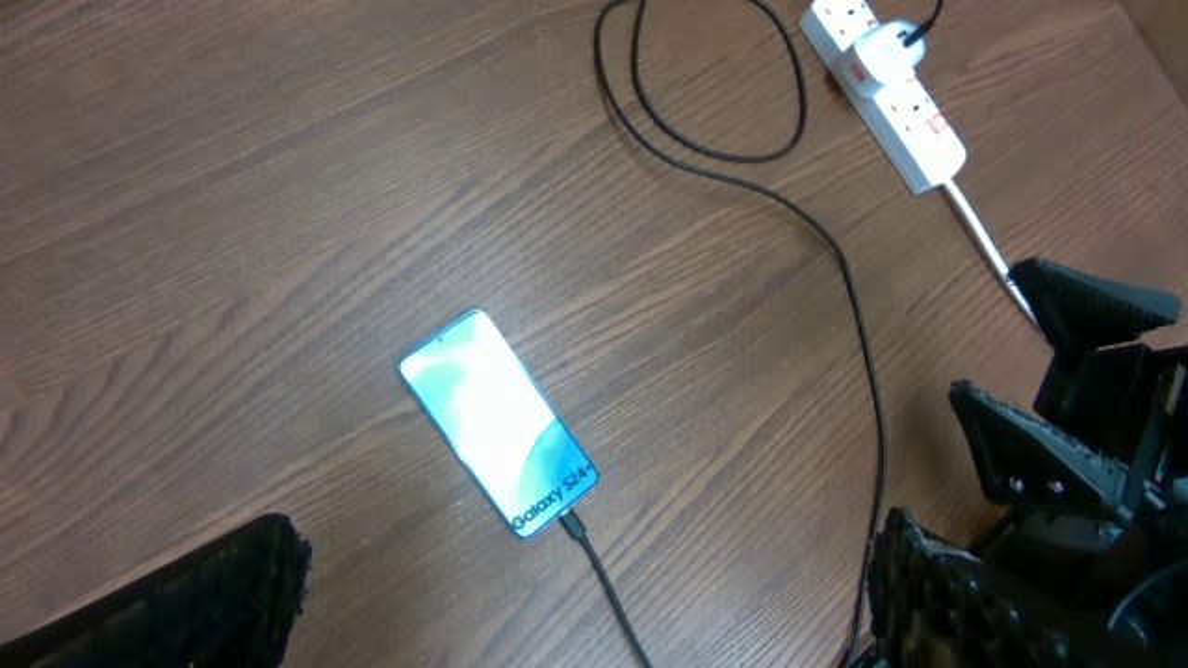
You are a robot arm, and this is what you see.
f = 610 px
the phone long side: 6.2 in
